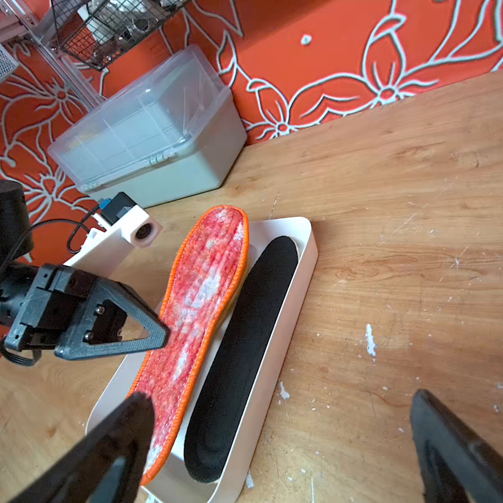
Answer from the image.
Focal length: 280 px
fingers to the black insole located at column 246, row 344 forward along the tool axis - 14.5cm
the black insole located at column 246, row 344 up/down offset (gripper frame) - 11.8cm down
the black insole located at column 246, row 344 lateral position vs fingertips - 3.4cm left
